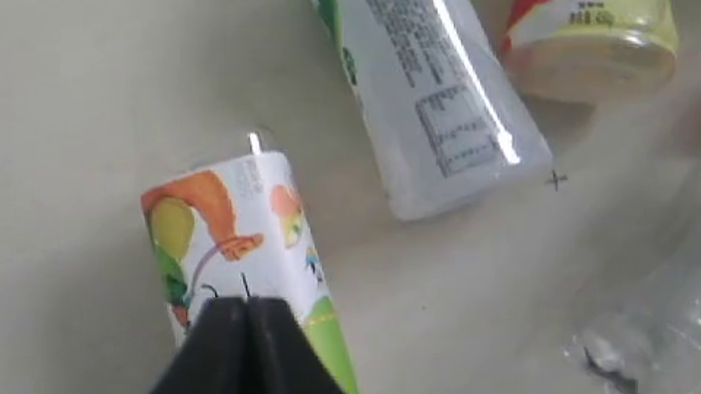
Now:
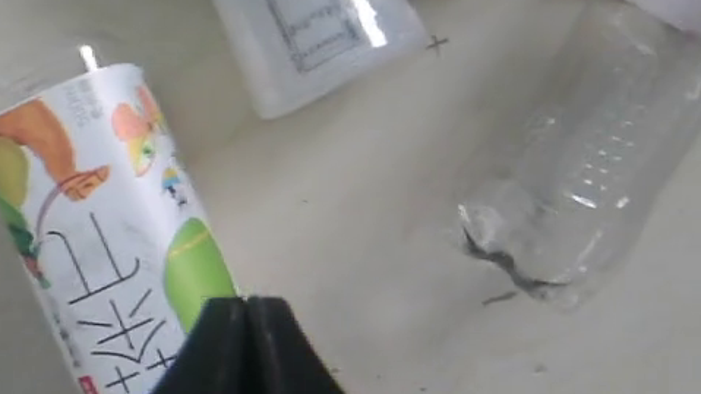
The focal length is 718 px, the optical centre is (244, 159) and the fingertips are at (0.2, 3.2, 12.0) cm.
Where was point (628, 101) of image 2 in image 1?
out of view
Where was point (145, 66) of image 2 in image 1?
[288, 168]
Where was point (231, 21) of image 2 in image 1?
[378, 131]
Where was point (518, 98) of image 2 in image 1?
[634, 236]
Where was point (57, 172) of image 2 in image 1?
[218, 233]
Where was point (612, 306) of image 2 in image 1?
out of view
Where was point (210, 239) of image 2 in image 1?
[336, 322]
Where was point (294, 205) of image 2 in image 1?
[414, 310]
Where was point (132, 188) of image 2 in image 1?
[280, 257]
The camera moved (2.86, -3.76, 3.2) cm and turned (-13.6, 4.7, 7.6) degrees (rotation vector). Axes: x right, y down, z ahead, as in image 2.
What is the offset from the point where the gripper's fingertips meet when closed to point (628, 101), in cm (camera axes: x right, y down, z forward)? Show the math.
Match in image 1: out of view, so can't triangulate
Estimated depth: about 28.0 cm
Right of the camera: about 14.8 cm
Down from the camera: about -2.2 cm
Offset = (right, down, depth) - fingertips = (14.8, -2.2, 28.0) - (0.2, 3.2, 12.0) = (14.6, -5.4, 16.0) cm
Between the fingers? no
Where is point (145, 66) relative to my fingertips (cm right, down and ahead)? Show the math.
Match in image 1: (288, 168)
Lens distortion: small
Without the rotation = (288, 168) rotated by (13.6, -4.7, -7.6) degrees = (219, -7)
Parallax in x = 219 - 145 = 74 px
Pixels from centre = 219 - 244 = -25 px
Depth = (focal length * move right - pixels from centre * move ahead) / parallax = (718 * 2.86 - (-25) * 3.2) / 74 = (2053.48 - (-80)) / 74 = 2133.48 / 74 = 28.8 cm
Right of the camera = (x - centre x) * depth / focal length = (145 - 244) * 28.8 / 718 = -4.0 cm
Down from the camera = (y - centre y) * depth / focal length = (66 - 159) * 28.8 / 718 = -3.7 cm
Offset = (right, down, depth) - fingertips = (-4.0, -3.7, 28.8) - (0.2, 3.2, 12.0) = (-4.2, -6.9, 16.8) cm
Between the fingers? no
